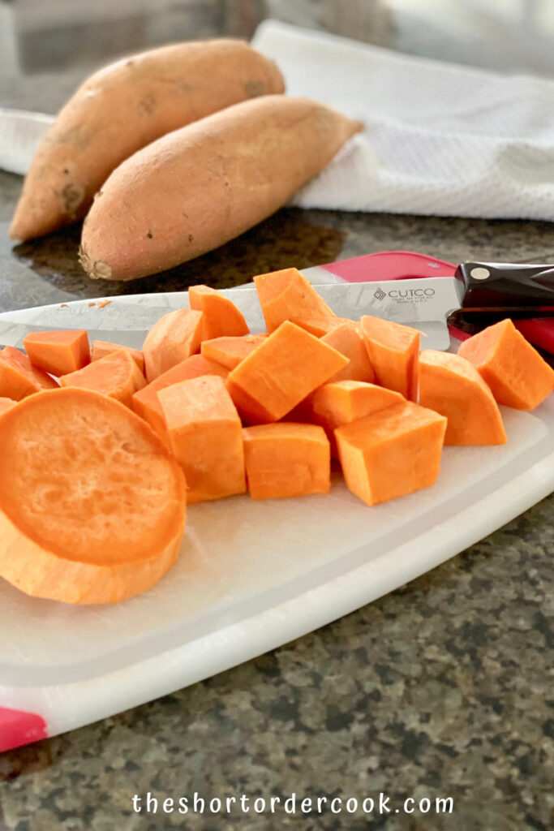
Width-wise, the sweet potato @ (208, 182) comes in at two inches.
The real width of the sweet potato cube @ (204, 437) is roughly one inch.
A straight line from the sweet potato cube @ (204, 437) to the sweet potato @ (208, 182) would be eight inches long.
By my estimate, the sweet potato @ (208, 182) is twenty-four inches from the camera.
The range from the camera to the sweet potato cube @ (204, 437) is seventeen inches.
